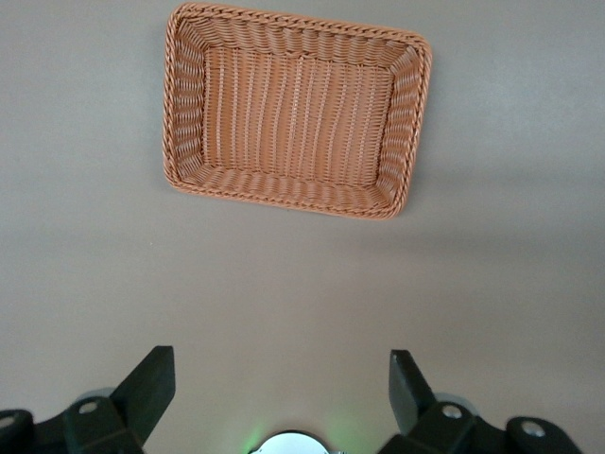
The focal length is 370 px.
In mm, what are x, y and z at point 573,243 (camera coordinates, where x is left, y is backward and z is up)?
(-427, -578, -20)

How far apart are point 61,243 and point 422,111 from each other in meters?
0.61

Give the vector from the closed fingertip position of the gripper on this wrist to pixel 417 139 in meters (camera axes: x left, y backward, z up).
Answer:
(-0.160, -0.326, 0.185)

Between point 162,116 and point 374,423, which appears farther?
point 374,423

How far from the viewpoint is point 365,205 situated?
533 millimetres

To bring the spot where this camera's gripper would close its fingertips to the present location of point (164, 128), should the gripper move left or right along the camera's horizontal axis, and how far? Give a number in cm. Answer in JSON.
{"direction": "left", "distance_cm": 18.1}

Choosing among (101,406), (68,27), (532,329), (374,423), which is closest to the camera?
(101,406)

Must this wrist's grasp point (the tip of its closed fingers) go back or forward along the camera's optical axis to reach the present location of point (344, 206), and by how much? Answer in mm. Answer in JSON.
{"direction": "forward", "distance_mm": 362}

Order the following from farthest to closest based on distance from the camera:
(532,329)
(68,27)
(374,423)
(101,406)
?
(374,423), (532,329), (68,27), (101,406)

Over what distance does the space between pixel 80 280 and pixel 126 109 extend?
30.7 centimetres

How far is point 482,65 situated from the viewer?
0.52 meters

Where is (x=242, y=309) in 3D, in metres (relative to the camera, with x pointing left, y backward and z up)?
(0.109, -0.635, -0.136)

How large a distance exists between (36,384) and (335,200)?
0.67m

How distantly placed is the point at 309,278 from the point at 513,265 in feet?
1.09

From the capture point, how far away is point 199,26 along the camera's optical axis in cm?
48.4

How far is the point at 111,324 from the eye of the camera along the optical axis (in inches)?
25.79

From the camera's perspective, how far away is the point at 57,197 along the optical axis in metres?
0.60

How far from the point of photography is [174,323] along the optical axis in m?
0.65

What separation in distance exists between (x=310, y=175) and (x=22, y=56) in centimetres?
46.3

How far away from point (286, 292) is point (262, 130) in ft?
0.88

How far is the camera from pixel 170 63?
479 mm

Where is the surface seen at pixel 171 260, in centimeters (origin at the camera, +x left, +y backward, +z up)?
(22.6, -61.7, -5.0)

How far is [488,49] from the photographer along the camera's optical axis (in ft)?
1.68

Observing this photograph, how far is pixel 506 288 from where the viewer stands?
603 mm

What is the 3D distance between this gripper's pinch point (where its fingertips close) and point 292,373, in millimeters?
538

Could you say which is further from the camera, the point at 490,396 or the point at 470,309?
the point at 490,396

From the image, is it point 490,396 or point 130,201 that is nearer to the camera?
point 130,201
